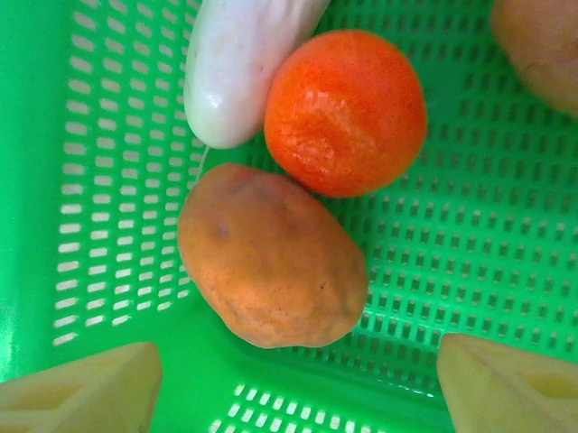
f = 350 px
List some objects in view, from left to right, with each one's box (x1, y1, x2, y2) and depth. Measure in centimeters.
1. green plastic basket: [0, 0, 578, 433], 13.3 cm
2. brown potato: [178, 164, 368, 348], 12.5 cm
3. white vegetable: [184, 0, 330, 149], 13.2 cm
4. brown potato: [491, 0, 578, 117], 11.2 cm

